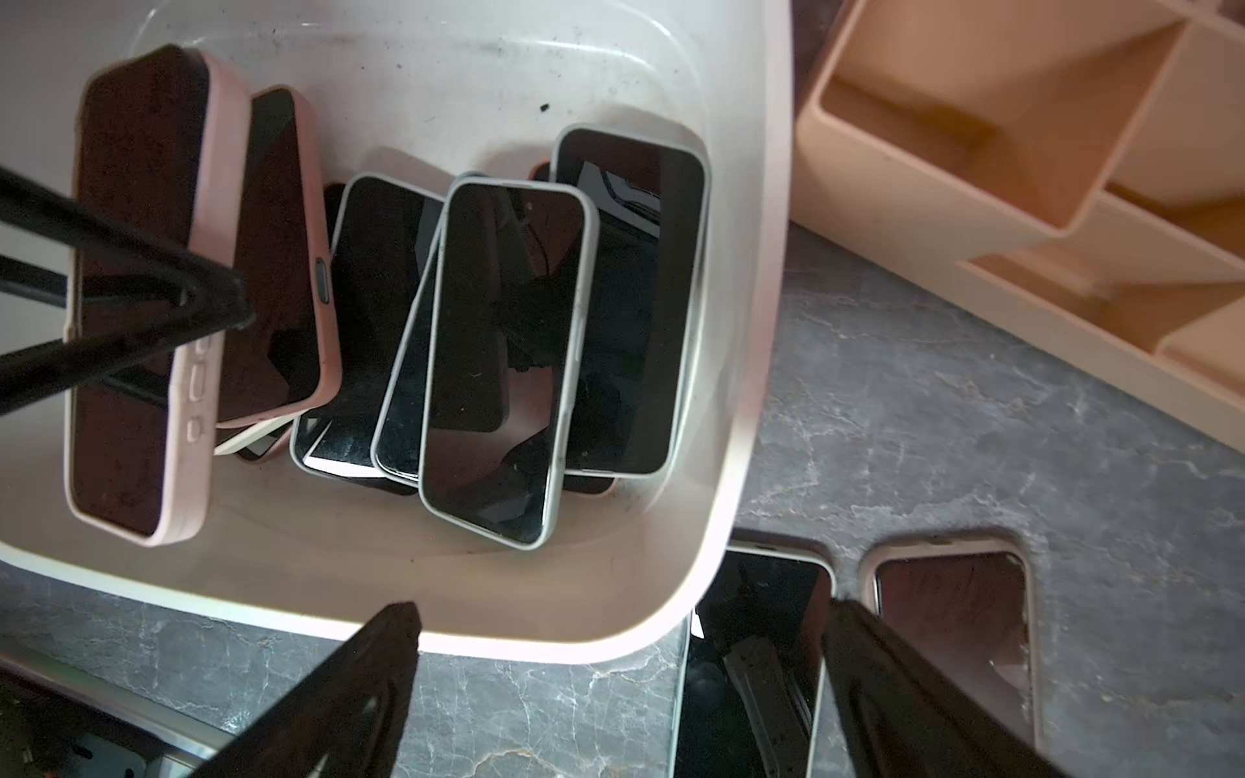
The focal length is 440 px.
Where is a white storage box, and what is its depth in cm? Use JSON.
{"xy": [456, 85], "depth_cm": 23.2}
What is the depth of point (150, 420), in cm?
14.6
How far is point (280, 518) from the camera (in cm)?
23.3
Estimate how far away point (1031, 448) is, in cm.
21.8
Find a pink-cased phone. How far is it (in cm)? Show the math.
Position in the image: (261, 393)
Edge pixels: (277, 417), (310, 105)
Size in pixels = √((310 − 277)² + (417 − 105)²) = 314 px
Physical size ≈ 14.4 cm
Depth = focal length × physical size / size in pixels = 440 × 14.4 / 314 = 20.2 cm
